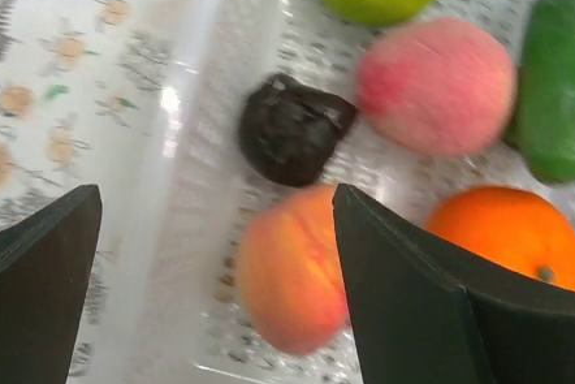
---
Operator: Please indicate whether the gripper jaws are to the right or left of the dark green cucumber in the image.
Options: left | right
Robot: left
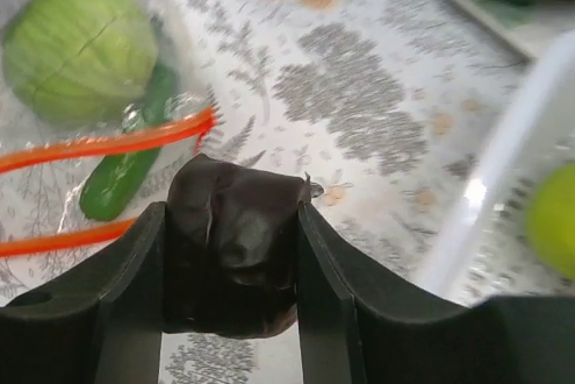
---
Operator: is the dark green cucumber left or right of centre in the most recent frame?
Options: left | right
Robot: left
